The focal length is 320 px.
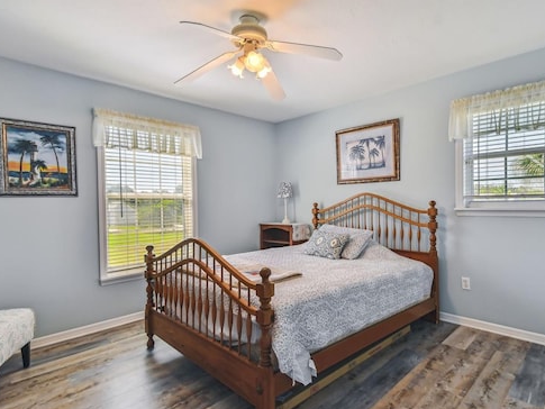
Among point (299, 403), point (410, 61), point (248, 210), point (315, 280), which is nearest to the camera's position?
point (299, 403)

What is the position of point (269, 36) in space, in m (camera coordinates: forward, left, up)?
(2.44, 0.02, 1.26)

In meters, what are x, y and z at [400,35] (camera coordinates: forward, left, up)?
(2.40, -0.97, 1.28)

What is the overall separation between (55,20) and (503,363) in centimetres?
404

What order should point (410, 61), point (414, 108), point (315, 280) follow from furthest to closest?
point (414, 108)
point (410, 61)
point (315, 280)

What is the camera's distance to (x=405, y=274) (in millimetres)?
2757

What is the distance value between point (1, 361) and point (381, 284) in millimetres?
2642

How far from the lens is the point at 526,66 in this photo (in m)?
2.69

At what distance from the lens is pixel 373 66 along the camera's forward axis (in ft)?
9.73

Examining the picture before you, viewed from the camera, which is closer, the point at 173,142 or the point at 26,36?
the point at 26,36

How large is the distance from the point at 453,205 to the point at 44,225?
152 inches

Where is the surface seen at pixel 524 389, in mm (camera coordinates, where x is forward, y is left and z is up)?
(2041, -1659, -1216)

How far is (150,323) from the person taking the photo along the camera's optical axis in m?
2.89

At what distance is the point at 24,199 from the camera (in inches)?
117

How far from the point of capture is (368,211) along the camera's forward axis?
3.84m

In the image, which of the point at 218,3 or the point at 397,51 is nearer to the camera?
the point at 218,3

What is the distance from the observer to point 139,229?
3648 millimetres

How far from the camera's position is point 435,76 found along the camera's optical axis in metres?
3.22

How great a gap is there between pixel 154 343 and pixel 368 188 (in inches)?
110

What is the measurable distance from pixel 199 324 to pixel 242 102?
9.00ft

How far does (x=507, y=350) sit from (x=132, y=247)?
3656 millimetres

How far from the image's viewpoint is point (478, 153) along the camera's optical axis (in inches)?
117

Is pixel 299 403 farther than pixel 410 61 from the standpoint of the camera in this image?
No
